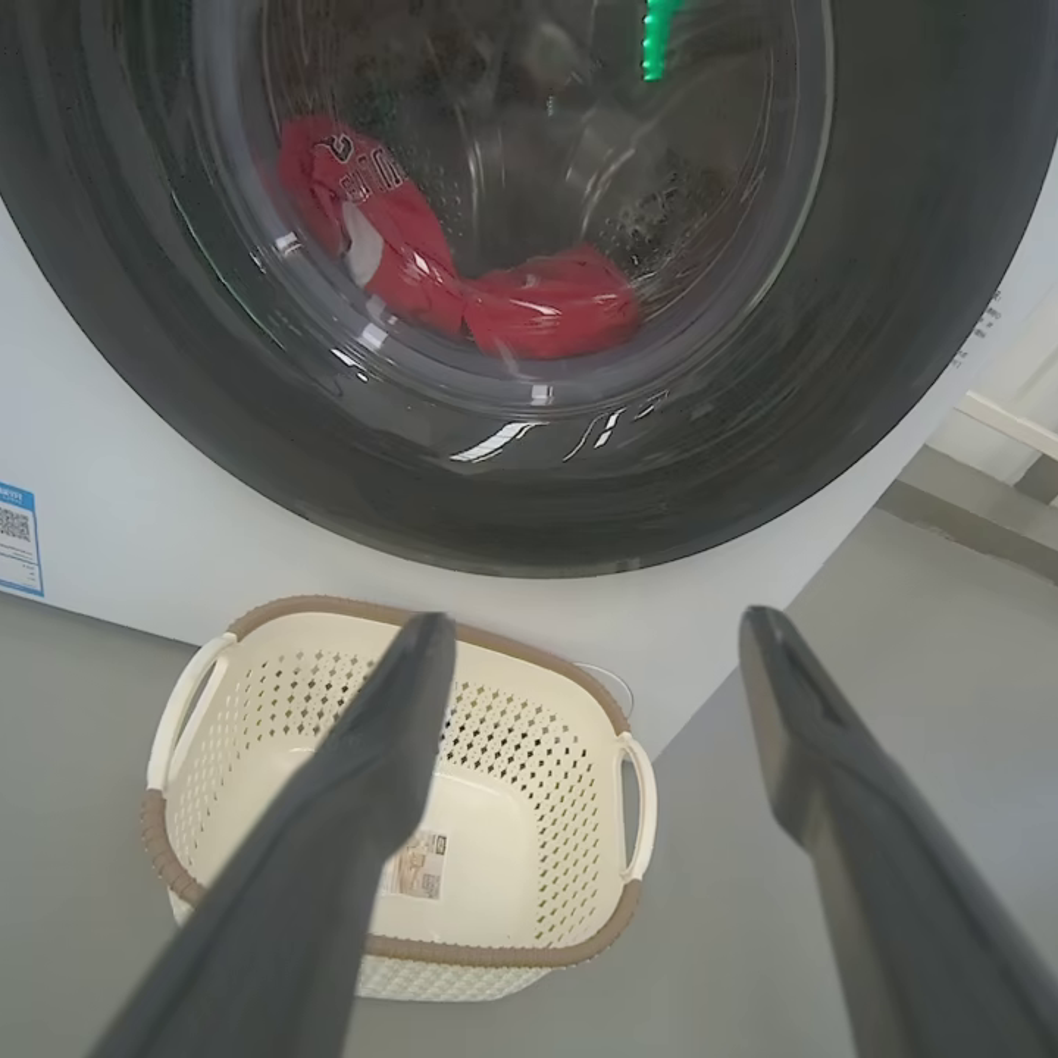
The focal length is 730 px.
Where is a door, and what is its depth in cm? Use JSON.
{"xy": [538, 498], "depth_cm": 41.2}
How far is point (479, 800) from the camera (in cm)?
57.4
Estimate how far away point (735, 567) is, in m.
0.495
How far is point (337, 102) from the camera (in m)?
0.406
